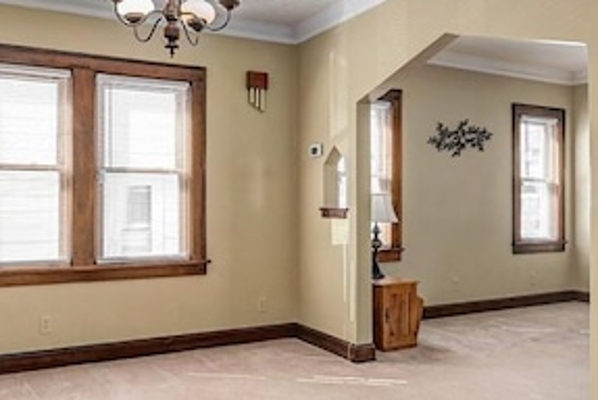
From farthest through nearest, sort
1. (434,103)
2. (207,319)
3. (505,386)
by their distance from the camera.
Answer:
(434,103) → (207,319) → (505,386)

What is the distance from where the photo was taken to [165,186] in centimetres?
509

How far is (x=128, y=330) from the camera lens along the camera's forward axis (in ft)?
15.9

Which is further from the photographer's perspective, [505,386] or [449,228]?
[449,228]

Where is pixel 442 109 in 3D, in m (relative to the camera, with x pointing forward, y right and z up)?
(6.89, 1.52, 0.99)

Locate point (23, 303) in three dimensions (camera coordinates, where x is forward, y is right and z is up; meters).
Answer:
(4.43, -2.05, -0.76)

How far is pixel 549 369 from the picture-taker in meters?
4.78

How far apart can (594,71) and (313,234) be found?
2806 mm

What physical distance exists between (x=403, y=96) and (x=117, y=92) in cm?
309

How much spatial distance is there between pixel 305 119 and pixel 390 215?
1.13 m

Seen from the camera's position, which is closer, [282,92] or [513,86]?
[282,92]

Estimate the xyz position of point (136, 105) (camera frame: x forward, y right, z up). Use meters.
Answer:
(4.95, -1.34, 0.77)

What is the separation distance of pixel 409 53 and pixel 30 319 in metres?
3.33

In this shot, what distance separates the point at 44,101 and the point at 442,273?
4439 mm

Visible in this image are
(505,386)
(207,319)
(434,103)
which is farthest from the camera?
(434,103)

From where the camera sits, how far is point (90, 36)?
4686 mm

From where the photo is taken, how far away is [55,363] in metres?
4.51

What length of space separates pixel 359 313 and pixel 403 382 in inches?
27.7

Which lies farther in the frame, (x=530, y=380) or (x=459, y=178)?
(x=459, y=178)

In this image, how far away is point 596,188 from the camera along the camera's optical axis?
3.17 metres

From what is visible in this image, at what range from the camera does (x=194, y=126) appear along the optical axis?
5139 millimetres

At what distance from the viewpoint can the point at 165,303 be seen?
503cm

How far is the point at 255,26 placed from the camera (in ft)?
17.7
